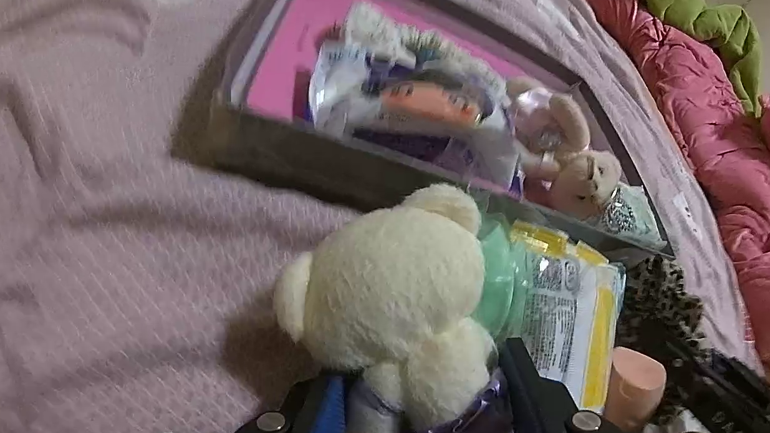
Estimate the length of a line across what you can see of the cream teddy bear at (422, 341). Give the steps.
True span ≈ 5.9 cm
Edge pixels: (352, 220), (463, 411)
Apparent span = √((463 - 352)² + (411 - 220)²) = 221 px
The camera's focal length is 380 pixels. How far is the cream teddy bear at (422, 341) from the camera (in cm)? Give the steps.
Distance from the camera = focal length × true span / apparent span = 380 × 5.9 / 221 = 10.1 cm
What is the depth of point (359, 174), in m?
0.138
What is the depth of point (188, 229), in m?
0.110
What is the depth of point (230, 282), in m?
0.114
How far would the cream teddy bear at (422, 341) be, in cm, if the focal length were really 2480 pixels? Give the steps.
Distance from the camera = focal length × true span / apparent span = 2480 × 5.9 / 221 = 66.2 cm
